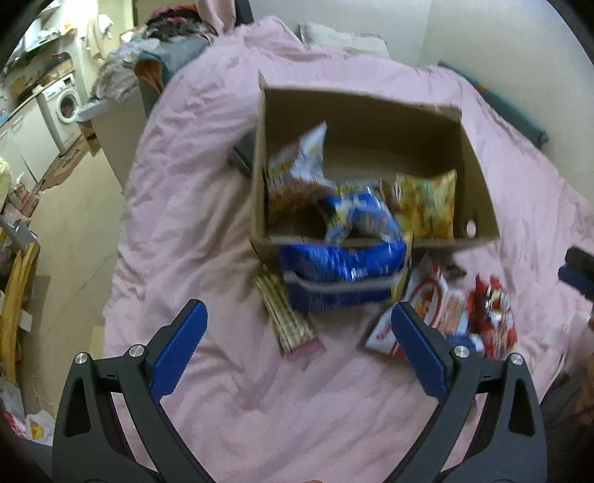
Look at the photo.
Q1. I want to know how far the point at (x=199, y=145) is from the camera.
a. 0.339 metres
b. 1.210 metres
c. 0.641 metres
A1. a

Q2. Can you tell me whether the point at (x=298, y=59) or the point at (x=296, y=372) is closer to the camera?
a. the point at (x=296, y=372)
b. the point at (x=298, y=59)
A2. a

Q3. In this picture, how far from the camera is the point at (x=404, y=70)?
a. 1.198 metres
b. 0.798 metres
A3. b

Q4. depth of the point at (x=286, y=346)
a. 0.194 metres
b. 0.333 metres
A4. a

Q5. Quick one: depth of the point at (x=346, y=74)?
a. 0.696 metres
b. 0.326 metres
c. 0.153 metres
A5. a

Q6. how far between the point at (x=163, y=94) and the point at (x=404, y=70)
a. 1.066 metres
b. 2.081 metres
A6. a

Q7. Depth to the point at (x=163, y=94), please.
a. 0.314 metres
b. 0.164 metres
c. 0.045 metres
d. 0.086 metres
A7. a

